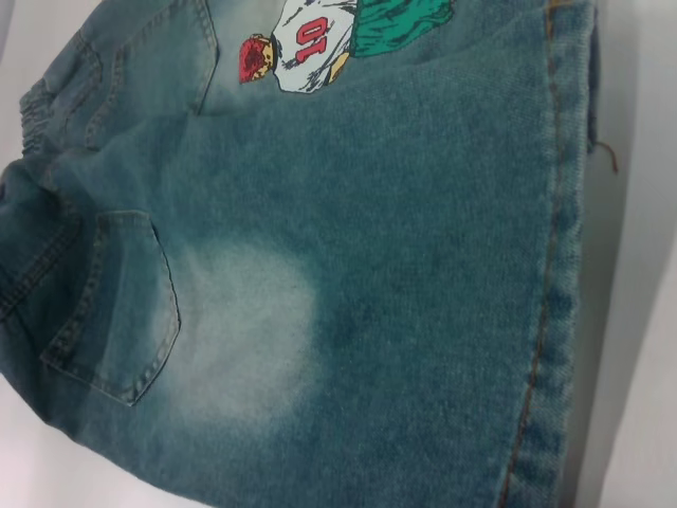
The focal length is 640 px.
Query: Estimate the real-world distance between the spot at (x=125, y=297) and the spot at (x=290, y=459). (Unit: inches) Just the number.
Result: 8
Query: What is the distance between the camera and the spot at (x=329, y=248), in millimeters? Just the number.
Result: 274
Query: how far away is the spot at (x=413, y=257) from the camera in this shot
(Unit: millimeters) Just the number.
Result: 240
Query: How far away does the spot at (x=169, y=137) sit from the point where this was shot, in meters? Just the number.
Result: 0.36
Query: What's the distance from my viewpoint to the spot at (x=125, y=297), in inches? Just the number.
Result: 16
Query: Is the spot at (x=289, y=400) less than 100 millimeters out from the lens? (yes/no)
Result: No
